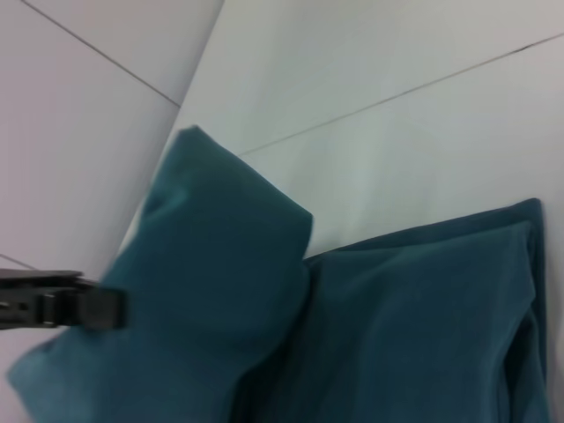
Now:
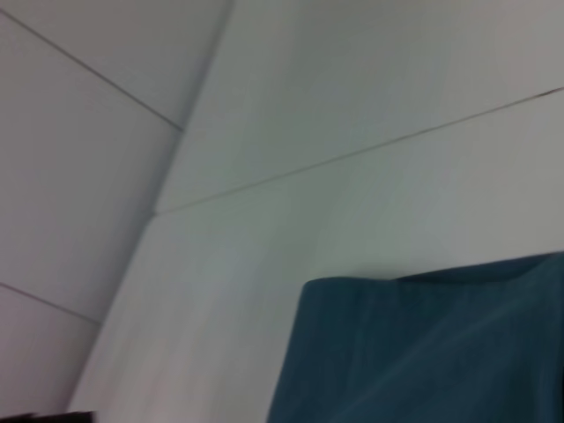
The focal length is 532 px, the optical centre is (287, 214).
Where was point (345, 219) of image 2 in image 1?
[335, 179]
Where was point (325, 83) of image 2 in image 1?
[319, 53]
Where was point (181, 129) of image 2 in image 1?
[178, 106]
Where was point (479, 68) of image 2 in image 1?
[462, 30]
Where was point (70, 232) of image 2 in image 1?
[75, 206]
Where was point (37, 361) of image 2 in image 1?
[44, 331]
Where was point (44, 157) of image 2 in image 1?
[48, 133]
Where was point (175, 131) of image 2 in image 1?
[173, 106]
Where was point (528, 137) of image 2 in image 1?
[504, 91]
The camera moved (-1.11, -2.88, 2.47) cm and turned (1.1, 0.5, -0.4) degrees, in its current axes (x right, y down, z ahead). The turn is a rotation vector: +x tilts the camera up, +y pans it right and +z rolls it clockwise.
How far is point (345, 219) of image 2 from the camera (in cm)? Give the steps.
Match in image 1: (335, 179)
Lens distortion: small
Without the rotation = (335, 179) rotated by (-1.1, -0.5, 0.4) degrees = (330, 190)
Parallax in y = 190 - 219 = -29 px
Pixels from centre = 190 - 214 = -24 px
Depth = (focal length * move down - pixels from centre * move ahead) / parallax = (532 * (-2.88) - (-24) * 2.47) / (-29) = (-1532.16 - (-59.28)) / (-29) = -1472.88 / (-29) = 50.8 cm
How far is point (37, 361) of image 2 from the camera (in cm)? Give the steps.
Match in image 1: (44, 331)
Lens distortion: small
Without the rotation = (44, 331) rotated by (-1.1, -0.5, 0.4) degrees = (36, 341)
Parallax in y = 341 - 361 = -20 px
Pixels from centre = 341 - 214 = 127 px
Depth = (focal length * move down - pixels from centre * move ahead) / parallax = (532 * (-2.88) - 127 * 2.47) / (-20) = (-1532.16 - 313.69) / (-20) = -1845.85 / (-20) = 92.3 cm
